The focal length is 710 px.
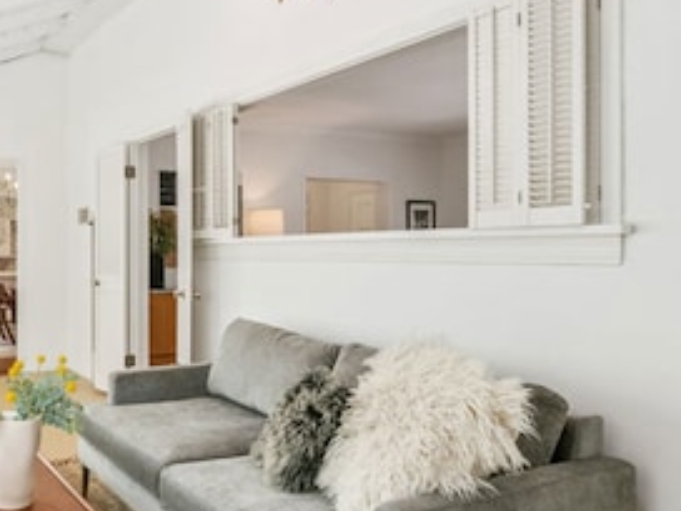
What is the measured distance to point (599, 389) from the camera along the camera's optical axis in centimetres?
245

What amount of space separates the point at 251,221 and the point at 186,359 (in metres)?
2.51

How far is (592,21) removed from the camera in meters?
2.44

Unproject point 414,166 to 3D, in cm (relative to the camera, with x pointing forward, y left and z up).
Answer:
(786, -68, 93)

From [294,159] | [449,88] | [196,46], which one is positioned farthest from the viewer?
[294,159]

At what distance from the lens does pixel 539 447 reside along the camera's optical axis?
85.7 inches

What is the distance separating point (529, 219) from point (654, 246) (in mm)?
382

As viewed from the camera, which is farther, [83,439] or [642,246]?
[83,439]

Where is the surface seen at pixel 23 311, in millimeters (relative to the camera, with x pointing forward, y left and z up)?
(6139, 2940, -526)

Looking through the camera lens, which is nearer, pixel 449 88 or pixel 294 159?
pixel 449 88

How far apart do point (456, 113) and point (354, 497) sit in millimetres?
4936

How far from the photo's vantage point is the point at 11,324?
8.04 metres

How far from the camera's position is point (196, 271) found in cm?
443

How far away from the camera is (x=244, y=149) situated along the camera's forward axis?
6849mm

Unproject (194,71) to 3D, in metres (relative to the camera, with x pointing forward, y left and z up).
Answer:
(4.37, 0.93, 1.15)

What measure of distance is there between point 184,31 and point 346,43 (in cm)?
163

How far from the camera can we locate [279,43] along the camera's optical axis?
369 centimetres

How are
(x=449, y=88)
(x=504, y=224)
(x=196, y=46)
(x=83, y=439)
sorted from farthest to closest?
(x=449, y=88) > (x=196, y=46) > (x=83, y=439) > (x=504, y=224)

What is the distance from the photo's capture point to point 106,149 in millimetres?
5473

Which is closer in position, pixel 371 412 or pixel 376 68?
pixel 371 412

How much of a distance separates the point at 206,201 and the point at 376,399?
2.34 m

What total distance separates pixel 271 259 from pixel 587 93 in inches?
73.7

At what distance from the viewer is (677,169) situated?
2.26 metres
